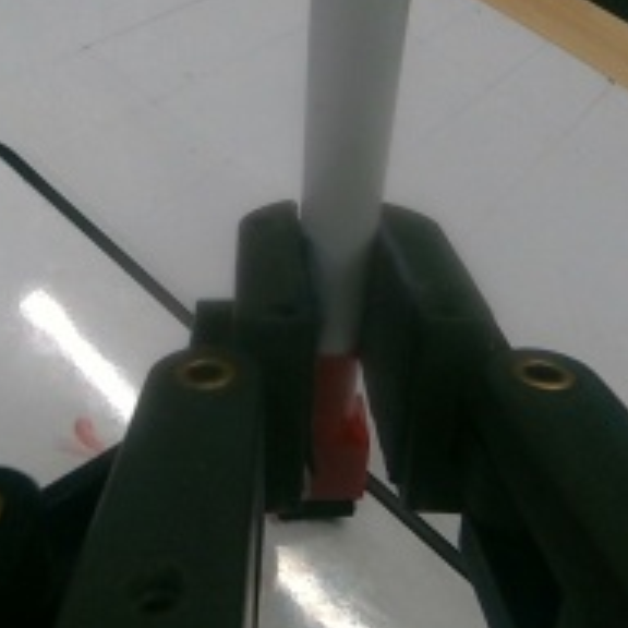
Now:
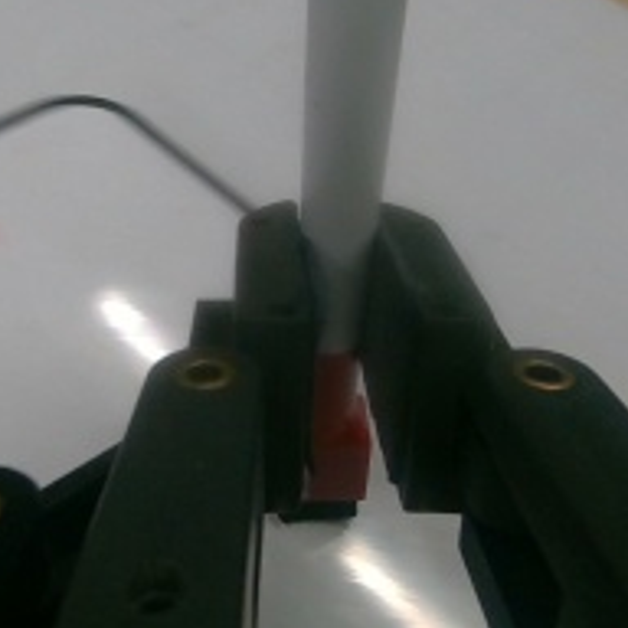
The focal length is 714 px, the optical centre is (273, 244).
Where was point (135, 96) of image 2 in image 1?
[22, 129]
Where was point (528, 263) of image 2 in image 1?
hidden
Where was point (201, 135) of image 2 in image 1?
[93, 176]
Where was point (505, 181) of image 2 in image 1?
hidden
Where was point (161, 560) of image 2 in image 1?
on the gripper
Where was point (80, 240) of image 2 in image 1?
out of view
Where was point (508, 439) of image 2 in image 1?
on the gripper
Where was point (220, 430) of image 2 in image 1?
on the gripper
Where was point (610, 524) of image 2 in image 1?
on the gripper
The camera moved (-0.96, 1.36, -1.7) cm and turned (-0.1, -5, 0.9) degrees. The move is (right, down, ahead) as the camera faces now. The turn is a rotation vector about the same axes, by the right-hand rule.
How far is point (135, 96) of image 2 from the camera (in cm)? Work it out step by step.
Same point in image 1: (22, 129)
Lens distortion: small
Without the rotation = (22, 129) rotated by (0.1, 5, -0.9) degrees = (88, 134)
Parallax in x = 88 − 135 = -47 px
Pixels from centre = 88 − 273 = -185 px
Depth = (focal length × move right − pixels from centre × move ahead) ÷ parallax = (714 × (-0.96) − (-185) × (-1.7)) ÷ (-47) = (-685.44 − 314.5) ÷ (-47) = -999.94 ÷ (-47) = 21.3 cm
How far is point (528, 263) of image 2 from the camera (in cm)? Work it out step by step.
Same point in image 1: hidden, so can't triangulate
Depth ≈ 18.6 cm
